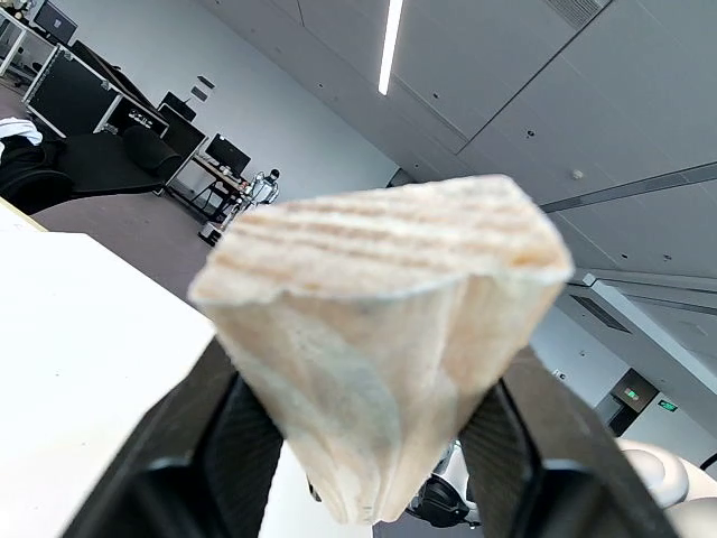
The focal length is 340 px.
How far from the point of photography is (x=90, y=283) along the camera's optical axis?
0.534 m

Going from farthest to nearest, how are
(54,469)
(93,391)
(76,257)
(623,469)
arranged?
1. (76,257)
2. (93,391)
3. (54,469)
4. (623,469)

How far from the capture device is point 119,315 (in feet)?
1.675

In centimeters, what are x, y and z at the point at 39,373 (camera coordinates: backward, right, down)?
(-34.2, -33.1, 8.1)

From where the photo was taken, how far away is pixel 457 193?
0.202 ft

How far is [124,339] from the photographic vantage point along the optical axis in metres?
0.473

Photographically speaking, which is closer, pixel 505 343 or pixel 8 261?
pixel 505 343

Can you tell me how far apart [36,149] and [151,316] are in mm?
1161

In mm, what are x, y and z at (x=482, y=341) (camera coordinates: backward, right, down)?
(-56, 19, 8)

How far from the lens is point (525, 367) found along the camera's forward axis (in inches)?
2.52

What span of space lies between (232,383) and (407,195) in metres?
0.047

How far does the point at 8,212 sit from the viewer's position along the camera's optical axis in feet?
1.784

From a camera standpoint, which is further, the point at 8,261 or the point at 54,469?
the point at 8,261

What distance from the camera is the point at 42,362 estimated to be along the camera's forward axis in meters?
0.355

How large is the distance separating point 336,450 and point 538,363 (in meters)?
0.045

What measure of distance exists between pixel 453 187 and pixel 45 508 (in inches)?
14.30

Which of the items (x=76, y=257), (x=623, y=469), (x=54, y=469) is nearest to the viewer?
(x=623, y=469)

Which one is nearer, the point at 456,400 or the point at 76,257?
the point at 456,400

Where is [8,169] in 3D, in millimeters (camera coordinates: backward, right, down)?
(-1104, -1184, -411)

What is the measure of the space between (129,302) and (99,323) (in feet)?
0.317

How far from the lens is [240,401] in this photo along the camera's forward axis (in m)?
0.061

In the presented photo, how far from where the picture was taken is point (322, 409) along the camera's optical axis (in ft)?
0.207

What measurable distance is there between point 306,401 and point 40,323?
0.502 meters
